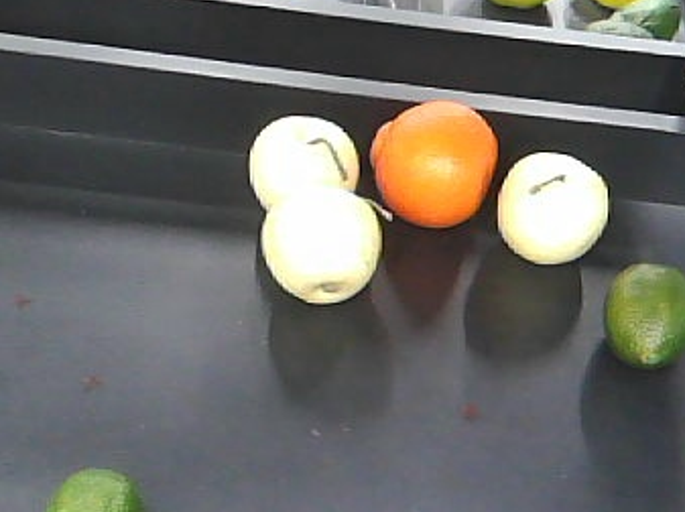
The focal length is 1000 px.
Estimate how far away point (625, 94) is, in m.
0.892
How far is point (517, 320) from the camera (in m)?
0.718
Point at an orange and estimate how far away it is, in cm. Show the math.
Position in the image: (433, 163)
Endpoints: (434, 100), (434, 226)
Span in pixels = 226 - 100 = 126 px
Real span ≈ 9.3 cm
Depth = focal length × real span / span in pixels = 1000 × 9.3 / 126 = 73.8 cm
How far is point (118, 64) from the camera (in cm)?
77.2
